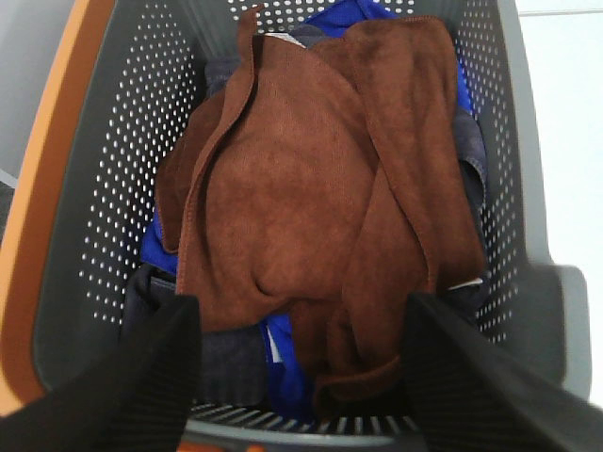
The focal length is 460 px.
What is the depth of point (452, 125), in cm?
33.9
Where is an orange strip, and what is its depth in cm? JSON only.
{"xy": [47, 188], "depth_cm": 24.8}
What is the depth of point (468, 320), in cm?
28.2
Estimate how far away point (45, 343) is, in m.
0.236
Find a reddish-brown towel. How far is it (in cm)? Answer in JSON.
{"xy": [311, 198], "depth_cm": 28.8}
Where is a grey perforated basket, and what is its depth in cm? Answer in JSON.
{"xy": [113, 188], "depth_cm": 31.3}
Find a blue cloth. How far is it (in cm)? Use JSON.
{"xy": [154, 250], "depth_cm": 33.0}
